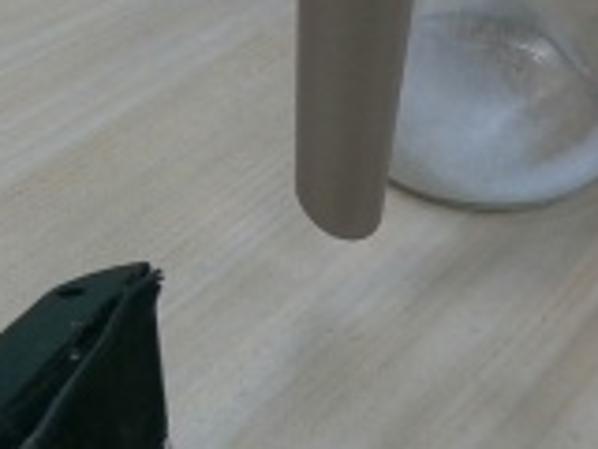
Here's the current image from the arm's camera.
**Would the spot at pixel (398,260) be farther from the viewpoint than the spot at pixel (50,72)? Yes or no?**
No.

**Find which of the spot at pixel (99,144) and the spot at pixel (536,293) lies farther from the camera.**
The spot at pixel (99,144).

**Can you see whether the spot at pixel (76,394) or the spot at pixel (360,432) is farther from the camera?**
The spot at pixel (360,432).

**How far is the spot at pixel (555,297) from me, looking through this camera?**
Approximately 17.0 centimeters.

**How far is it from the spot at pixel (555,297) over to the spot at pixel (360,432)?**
Approximately 5.2 centimeters.

